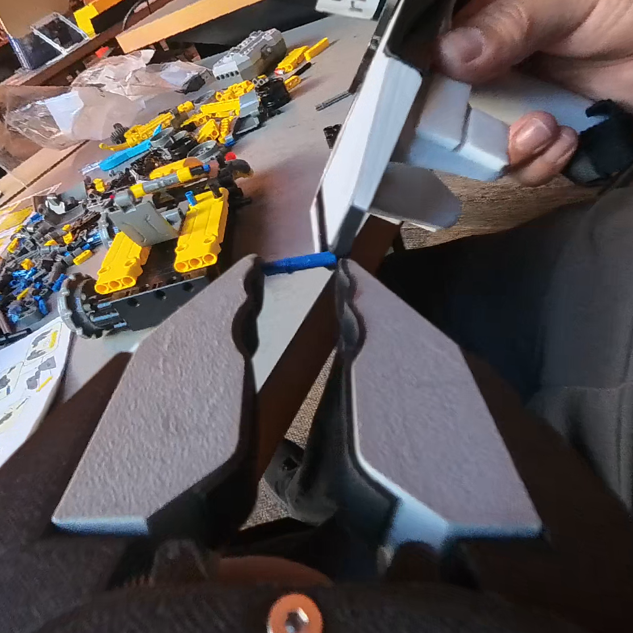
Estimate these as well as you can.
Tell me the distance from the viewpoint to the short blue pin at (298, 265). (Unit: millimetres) Maybe 146 mm.
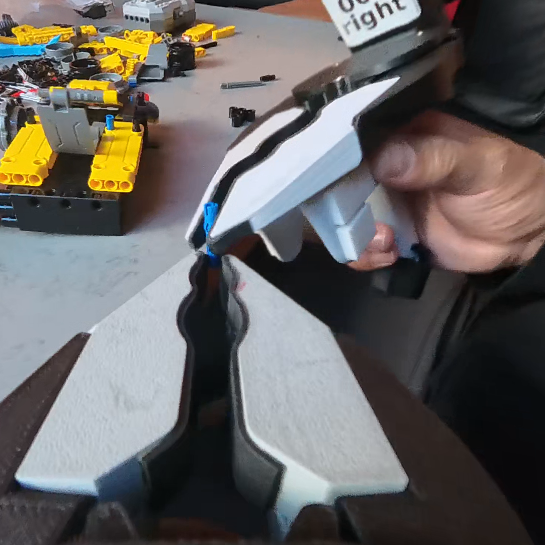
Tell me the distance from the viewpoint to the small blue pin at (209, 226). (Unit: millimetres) Maybe 143 mm.
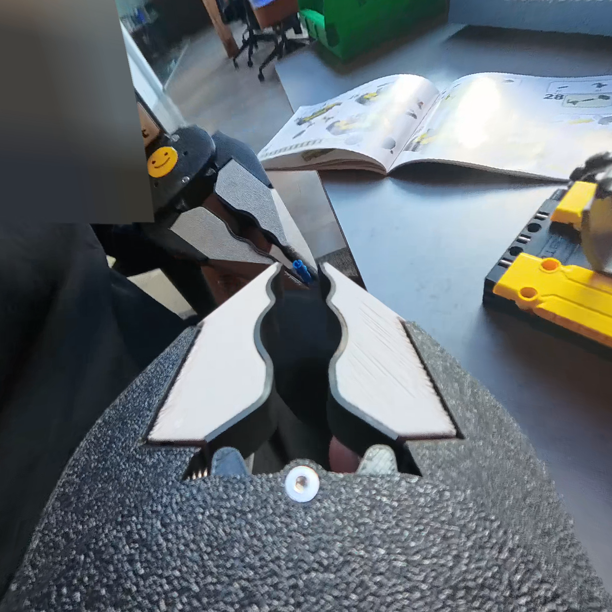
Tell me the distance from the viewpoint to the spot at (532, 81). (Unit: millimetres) Maybe 241 mm.
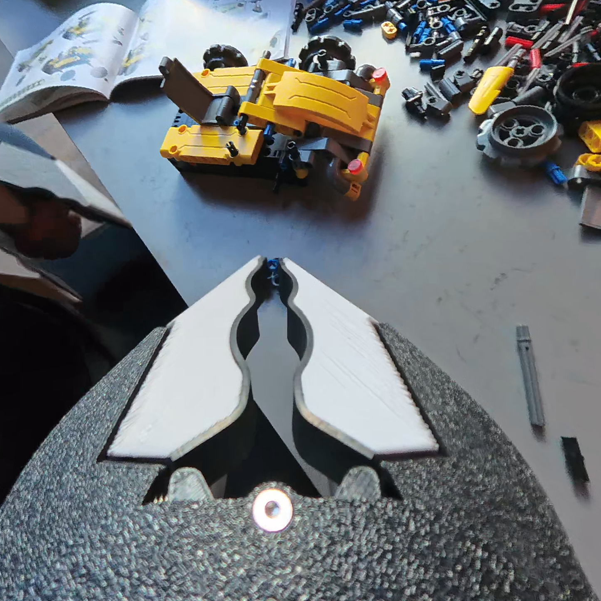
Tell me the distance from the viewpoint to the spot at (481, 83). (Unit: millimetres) Maybe 214 mm.
